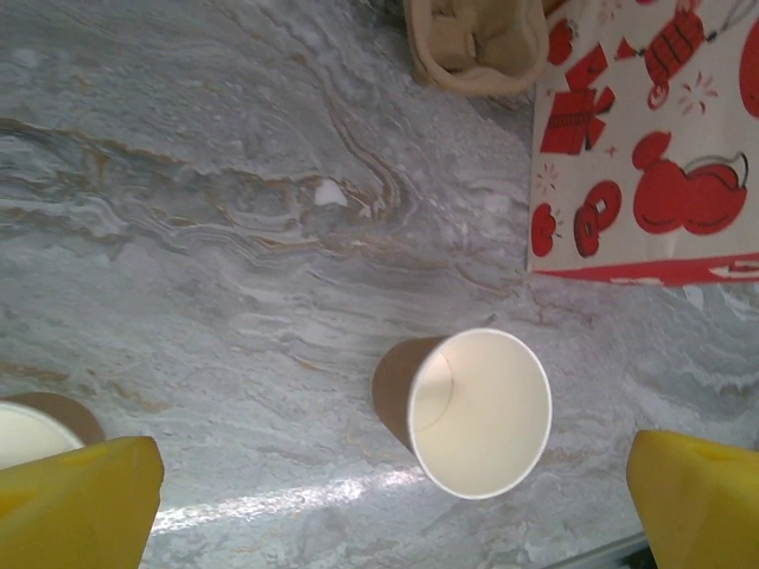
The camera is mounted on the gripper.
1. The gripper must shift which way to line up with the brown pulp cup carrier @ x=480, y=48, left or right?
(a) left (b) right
(b) right
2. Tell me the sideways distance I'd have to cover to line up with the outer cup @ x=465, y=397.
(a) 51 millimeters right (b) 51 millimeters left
(a) 51 millimeters right
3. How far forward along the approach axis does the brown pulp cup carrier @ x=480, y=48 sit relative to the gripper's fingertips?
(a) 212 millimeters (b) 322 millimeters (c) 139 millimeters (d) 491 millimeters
(b) 322 millimeters
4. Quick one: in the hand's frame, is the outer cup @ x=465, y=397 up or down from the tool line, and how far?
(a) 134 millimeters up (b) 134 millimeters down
(b) 134 millimeters down
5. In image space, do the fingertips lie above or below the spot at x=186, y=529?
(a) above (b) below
(a) above
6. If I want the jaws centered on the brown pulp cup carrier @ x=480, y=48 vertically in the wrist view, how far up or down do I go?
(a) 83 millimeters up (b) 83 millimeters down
(a) 83 millimeters up
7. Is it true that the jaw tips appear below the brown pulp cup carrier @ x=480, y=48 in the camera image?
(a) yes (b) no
(a) yes
